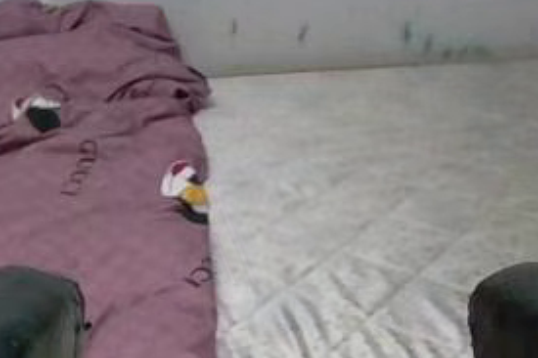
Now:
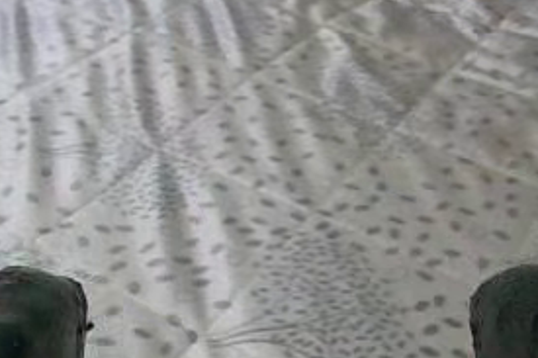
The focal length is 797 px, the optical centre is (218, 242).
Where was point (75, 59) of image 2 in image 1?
out of view
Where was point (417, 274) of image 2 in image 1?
out of view
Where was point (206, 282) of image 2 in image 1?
out of view
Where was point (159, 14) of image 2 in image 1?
out of view
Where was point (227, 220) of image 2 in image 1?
out of view
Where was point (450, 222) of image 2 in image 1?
out of view
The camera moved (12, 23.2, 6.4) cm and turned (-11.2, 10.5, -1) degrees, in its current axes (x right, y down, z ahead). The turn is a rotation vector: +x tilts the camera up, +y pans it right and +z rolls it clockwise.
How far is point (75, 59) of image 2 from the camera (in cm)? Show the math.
Same point in image 1: out of view, so can't triangulate
Depth ≈ 50.7 cm
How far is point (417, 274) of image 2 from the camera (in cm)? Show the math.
Same point in image 1: out of view, so can't triangulate
Depth ≈ 38.2 cm
